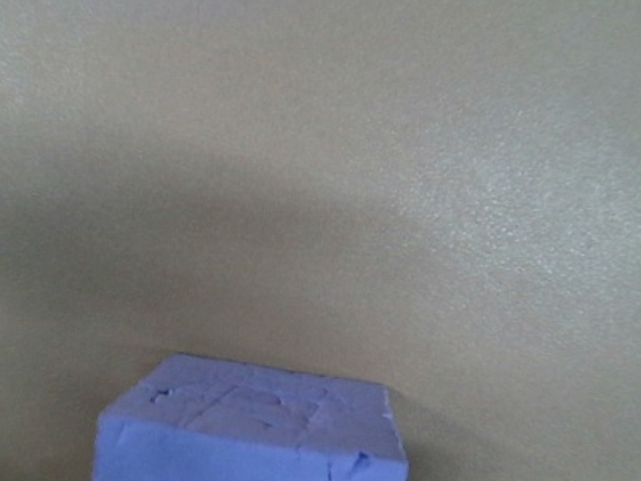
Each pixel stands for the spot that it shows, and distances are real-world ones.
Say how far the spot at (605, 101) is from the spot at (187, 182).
Estimated: 11.3 cm.
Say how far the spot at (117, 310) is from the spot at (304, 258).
Estimated: 5.6 cm.
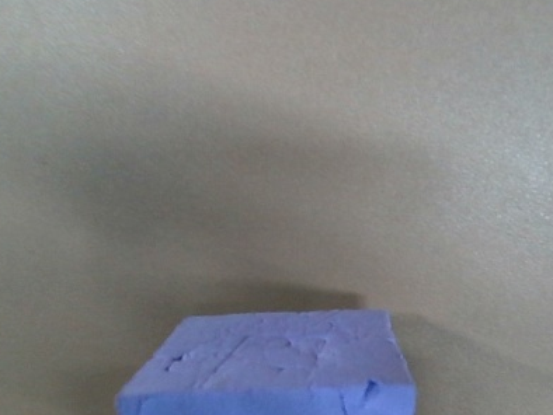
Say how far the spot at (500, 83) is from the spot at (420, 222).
Estimated: 5.0 cm.
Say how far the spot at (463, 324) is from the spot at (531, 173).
Estimated: 5.4 cm.
